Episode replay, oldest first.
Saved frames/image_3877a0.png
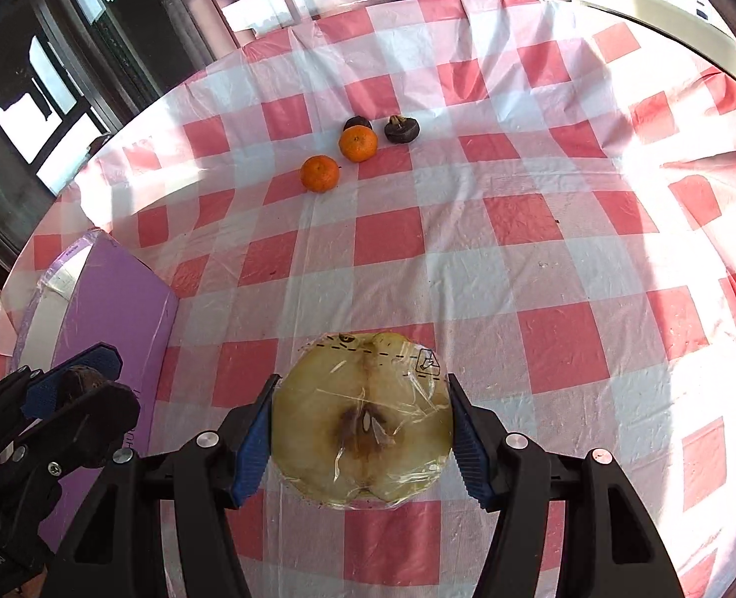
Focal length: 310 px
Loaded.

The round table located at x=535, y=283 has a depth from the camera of 7 inches.
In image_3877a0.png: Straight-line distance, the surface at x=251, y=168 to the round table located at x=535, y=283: 14 inches.
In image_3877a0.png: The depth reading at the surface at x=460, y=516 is 5 inches.
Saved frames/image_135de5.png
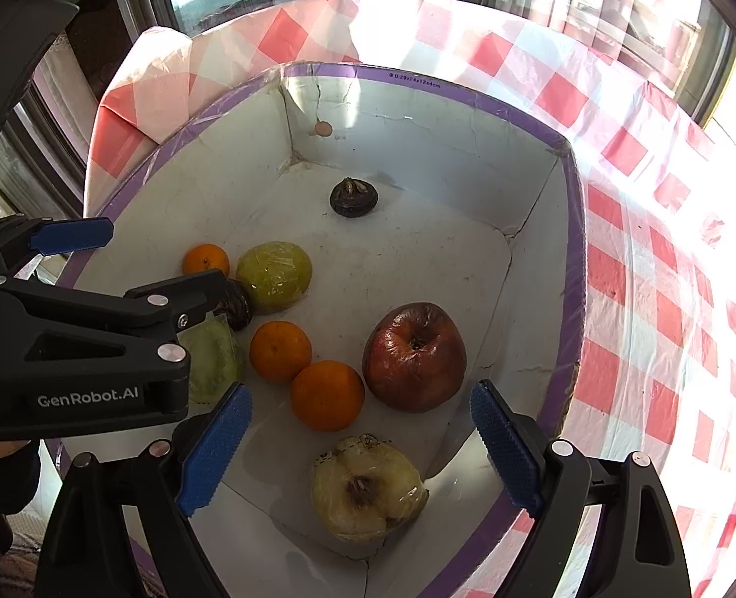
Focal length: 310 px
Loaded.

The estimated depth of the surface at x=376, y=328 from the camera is 7 inches.
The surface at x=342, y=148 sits 10 inches from the camera.
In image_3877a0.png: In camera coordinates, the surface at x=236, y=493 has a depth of 2 inches.
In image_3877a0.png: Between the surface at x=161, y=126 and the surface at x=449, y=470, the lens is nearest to the surface at x=449, y=470.
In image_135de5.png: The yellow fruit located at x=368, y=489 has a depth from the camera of 6 inches.
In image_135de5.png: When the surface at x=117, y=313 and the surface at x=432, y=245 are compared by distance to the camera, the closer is the surface at x=117, y=313.
